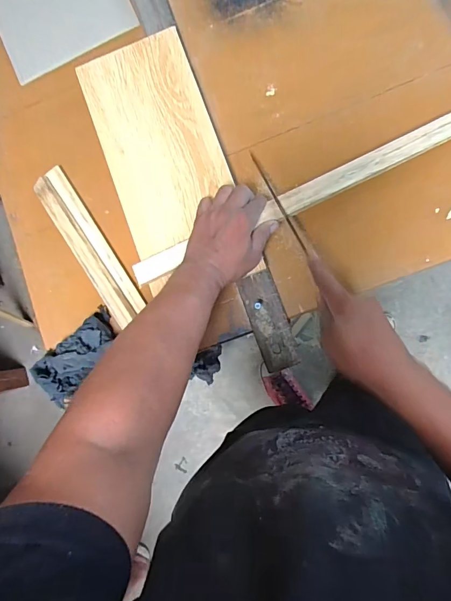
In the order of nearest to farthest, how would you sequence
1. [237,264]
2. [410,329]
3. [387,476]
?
[387,476] → [237,264] → [410,329]

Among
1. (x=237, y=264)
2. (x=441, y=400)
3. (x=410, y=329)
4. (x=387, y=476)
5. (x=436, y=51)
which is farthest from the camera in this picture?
(x=410, y=329)

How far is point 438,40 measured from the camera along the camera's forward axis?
53.1 cm

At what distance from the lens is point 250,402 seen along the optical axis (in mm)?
1308

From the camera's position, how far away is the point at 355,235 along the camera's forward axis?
51.9 cm

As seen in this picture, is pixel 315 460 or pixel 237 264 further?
pixel 237 264

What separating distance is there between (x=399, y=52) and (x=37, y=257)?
59.5 centimetres

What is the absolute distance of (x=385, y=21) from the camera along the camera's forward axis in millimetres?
539

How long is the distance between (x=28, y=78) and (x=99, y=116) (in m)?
0.159

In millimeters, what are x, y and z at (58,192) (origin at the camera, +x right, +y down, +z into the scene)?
(-244, -158, 567)

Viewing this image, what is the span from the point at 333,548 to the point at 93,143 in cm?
59.6

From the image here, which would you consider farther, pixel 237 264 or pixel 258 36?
pixel 258 36

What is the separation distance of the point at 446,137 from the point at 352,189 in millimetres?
132

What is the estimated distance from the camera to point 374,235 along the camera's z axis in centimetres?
52.1

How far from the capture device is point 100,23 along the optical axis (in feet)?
2.031

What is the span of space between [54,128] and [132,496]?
559 millimetres

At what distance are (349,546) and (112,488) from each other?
14.4cm

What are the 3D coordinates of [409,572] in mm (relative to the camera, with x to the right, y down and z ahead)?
(104, 154, 218)

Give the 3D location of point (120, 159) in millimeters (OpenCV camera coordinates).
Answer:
(-148, -198, 541)

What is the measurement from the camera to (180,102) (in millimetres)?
539

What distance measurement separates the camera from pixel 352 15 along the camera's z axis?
21.45 inches

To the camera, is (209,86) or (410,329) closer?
(209,86)

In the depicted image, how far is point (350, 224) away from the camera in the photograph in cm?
51.7
